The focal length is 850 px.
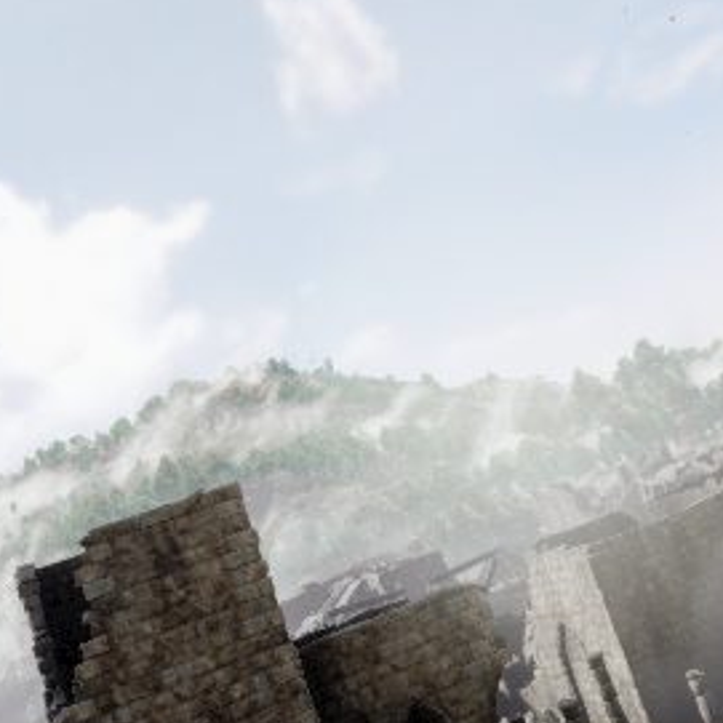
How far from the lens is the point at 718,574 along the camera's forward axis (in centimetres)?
3578

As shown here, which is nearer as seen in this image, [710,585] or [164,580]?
[164,580]

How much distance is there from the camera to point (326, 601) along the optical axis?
7127 centimetres

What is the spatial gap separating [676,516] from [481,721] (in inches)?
620

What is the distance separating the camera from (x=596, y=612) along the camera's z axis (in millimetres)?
33563

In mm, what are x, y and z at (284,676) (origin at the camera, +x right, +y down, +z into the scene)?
(-2027, 7777, 21243)

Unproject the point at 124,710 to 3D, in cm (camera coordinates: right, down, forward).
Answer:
(-566, 823, 1991)

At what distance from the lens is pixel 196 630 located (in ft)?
68.7

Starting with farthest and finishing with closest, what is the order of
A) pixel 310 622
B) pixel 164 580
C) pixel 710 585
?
1. pixel 310 622
2. pixel 710 585
3. pixel 164 580

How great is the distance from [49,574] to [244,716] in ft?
27.3

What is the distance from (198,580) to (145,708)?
314 cm

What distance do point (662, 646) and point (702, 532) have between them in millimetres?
5143

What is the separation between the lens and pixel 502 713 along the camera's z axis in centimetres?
4088

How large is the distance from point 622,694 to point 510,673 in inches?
342

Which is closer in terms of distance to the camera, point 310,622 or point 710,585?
point 710,585

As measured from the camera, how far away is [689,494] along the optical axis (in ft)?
139

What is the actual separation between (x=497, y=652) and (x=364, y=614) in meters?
4.34

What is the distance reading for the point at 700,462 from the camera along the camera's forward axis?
3234 inches

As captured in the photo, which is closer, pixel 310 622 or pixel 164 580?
pixel 164 580

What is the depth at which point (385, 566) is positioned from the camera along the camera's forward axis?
68.2 m

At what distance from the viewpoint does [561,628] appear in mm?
36553

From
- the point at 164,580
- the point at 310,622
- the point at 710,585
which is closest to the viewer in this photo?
the point at 164,580

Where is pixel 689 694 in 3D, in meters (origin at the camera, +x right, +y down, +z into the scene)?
(11.91, 12.40, 33.60)
